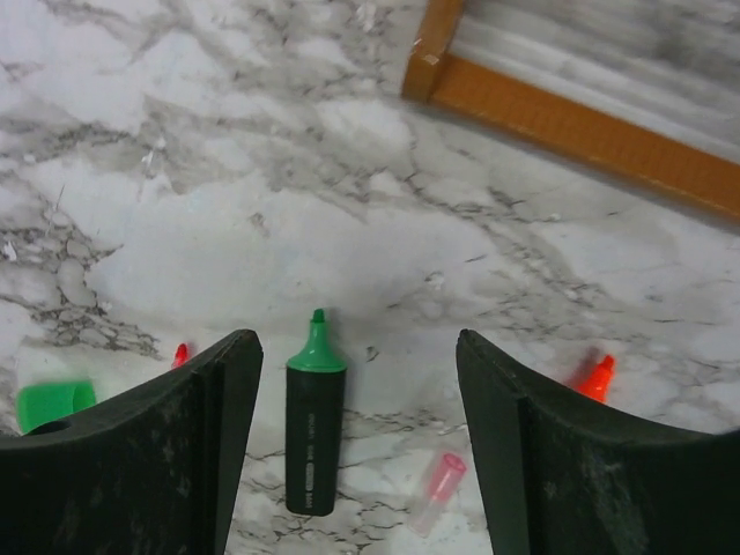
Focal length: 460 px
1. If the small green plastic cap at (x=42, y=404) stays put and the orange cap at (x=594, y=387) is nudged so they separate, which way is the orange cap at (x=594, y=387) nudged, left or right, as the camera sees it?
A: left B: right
B
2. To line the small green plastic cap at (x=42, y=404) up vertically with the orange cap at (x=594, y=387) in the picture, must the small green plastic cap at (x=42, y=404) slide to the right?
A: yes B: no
A
